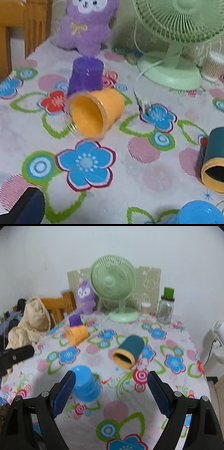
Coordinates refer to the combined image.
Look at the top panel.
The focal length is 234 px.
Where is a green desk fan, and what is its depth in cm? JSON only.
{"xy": [180, 12], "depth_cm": 39.2}
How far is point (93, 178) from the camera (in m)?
0.312
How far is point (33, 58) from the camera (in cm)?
51.2
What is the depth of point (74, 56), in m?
0.558
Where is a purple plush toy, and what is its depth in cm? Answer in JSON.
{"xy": [88, 12], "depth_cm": 51.1}
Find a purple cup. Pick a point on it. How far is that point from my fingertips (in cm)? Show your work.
Where the fingertips would meet: pixel (132, 185), depth ≈ 13.1 cm
Purple cup: pixel (86, 73), depth ≈ 37.1 cm
Ahead = object depth - fingertip depth = 37.1 - 13.1 = 24.0 cm
Right of the fingertips ≈ -7.5 cm
Down from the fingertips ≈ -11.8 cm
Distance = √(ahead² + right² + down²) = √(24.0² + (-7.5)² + (-11.8)²) = 27.8 cm
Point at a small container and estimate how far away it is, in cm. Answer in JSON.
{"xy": [214, 64], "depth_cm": 59.5}
